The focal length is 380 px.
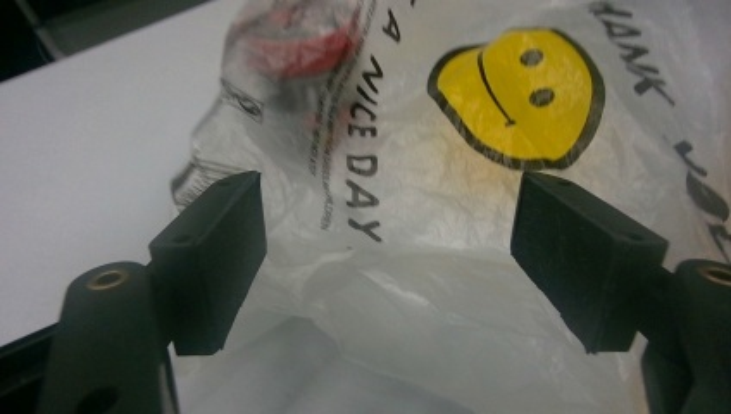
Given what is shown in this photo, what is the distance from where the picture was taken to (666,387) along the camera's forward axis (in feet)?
0.20

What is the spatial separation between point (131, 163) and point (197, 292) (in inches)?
8.54

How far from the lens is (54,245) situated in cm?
20.2

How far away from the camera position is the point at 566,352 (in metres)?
0.14

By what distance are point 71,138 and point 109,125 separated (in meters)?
0.03

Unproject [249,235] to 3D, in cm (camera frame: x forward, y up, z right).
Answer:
(9.8, -0.7, -3.0)

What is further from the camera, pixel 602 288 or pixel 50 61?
pixel 50 61

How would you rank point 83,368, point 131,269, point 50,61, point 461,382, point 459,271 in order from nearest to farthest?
point 83,368
point 131,269
point 461,382
point 459,271
point 50,61

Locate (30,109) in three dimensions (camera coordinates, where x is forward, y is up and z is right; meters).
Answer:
(0.311, 0.082, -0.281)

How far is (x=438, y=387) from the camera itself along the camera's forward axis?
0.447 feet

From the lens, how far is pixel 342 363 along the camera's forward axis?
145 millimetres

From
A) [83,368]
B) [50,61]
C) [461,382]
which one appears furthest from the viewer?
[50,61]

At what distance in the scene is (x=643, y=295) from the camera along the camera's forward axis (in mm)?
73

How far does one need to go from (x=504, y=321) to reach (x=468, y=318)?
0.01m

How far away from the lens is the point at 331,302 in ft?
0.53

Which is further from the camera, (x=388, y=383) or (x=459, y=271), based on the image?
(x=459, y=271)

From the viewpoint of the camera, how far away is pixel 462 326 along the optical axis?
15.1cm

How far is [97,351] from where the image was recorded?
0.05 metres

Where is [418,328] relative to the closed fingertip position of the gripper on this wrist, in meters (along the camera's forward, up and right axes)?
(0.044, -0.054, 0.017)

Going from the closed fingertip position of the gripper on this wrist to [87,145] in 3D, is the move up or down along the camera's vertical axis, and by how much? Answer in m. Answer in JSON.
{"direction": "up", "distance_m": 0.040}

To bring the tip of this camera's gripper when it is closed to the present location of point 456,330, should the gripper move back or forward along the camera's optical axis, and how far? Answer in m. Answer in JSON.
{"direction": "forward", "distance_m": 0.043}

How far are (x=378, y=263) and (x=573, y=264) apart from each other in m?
0.10

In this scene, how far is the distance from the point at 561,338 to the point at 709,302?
93 millimetres

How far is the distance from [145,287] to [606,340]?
0.09 meters

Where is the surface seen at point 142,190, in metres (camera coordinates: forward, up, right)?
(0.226, 0.010, -0.136)

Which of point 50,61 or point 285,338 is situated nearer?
point 285,338

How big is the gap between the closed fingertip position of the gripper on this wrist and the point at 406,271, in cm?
7.1
